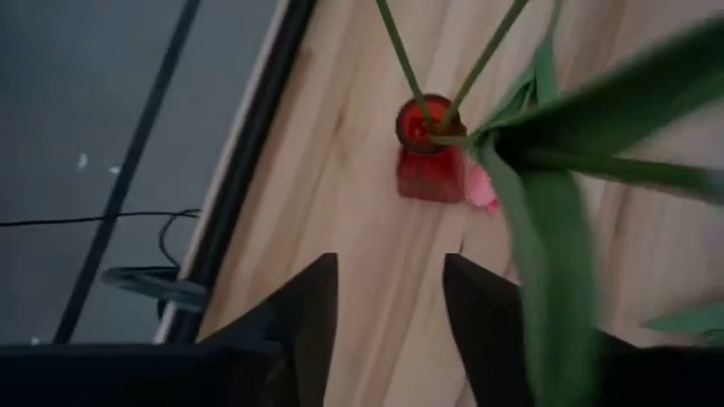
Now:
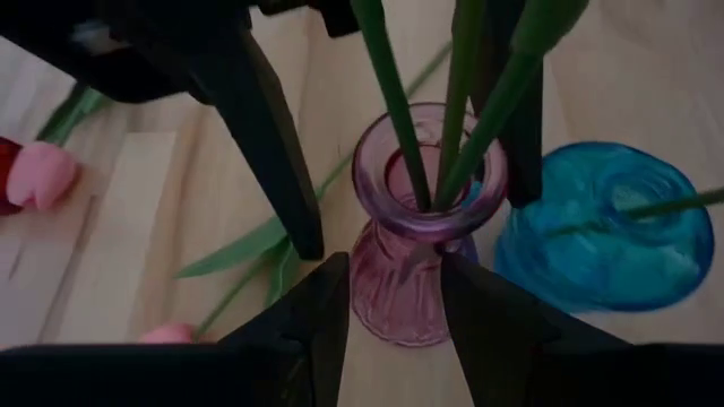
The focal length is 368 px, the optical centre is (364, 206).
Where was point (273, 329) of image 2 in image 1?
on the gripper
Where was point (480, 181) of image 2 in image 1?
moved
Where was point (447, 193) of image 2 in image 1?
moved
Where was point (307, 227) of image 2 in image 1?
moved
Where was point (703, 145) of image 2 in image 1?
out of view
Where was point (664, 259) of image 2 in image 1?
out of view
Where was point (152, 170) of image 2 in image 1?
[589, 191]
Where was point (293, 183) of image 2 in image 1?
moved
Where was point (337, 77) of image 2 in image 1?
out of view
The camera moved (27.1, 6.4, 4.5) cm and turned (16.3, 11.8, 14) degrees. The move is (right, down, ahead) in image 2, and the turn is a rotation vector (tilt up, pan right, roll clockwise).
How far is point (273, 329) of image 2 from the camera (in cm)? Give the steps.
Same point in image 1: it moves with the camera, so can't triangulate
Depth by eye ≈ 6.2 cm
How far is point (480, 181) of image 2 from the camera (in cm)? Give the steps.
Same point in image 1: it moved, so can't triangulate
Depth by eye ≈ 9.3 cm
